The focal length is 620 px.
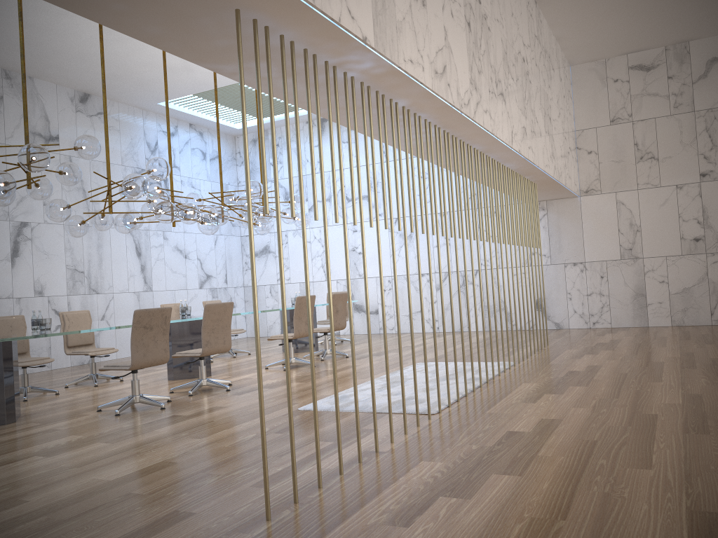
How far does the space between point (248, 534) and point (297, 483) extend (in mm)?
705

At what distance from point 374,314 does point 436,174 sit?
335cm

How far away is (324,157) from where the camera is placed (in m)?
14.3

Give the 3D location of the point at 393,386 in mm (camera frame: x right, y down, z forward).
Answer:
(358, 1211, 6412)

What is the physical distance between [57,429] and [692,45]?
11.4m

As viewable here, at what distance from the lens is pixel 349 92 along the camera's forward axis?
4549 millimetres

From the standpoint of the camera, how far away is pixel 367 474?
3550 mm

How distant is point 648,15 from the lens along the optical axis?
9714 millimetres

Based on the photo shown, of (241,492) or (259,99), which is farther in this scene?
(241,492)

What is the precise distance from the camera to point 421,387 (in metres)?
6.27

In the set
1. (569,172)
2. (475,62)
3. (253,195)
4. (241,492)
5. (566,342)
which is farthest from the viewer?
(569,172)

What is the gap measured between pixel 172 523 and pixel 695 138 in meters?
11.0

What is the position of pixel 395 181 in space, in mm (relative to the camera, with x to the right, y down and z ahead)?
(272, -651, 4602)

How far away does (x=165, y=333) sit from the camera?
6325 mm

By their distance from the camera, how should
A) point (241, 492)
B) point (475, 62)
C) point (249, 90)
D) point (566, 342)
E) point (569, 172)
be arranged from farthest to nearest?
point (249, 90)
point (569, 172)
point (566, 342)
point (475, 62)
point (241, 492)

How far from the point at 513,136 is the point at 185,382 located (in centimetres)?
498

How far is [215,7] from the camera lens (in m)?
3.07

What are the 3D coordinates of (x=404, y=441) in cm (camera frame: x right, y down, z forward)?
(31, 118, 423)

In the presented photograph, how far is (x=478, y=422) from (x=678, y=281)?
801cm

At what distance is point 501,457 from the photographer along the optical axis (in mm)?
3721

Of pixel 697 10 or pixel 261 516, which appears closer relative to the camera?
pixel 261 516

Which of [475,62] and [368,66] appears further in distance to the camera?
[475,62]

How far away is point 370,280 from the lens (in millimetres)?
13776
